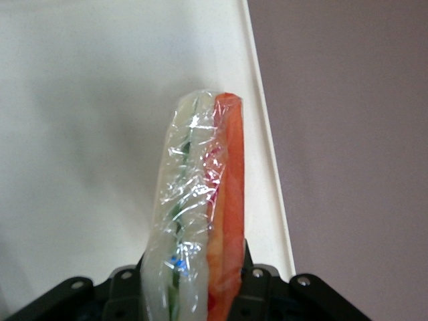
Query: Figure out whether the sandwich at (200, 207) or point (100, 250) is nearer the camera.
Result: sandwich at (200, 207)
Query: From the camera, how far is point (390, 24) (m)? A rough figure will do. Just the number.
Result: 0.20
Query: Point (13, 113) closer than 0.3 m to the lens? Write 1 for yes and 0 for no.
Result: 1
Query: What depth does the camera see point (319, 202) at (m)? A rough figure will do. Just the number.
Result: 0.22
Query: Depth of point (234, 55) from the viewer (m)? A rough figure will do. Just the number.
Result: 0.20
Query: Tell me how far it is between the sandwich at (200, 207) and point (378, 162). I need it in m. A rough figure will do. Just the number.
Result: 0.18
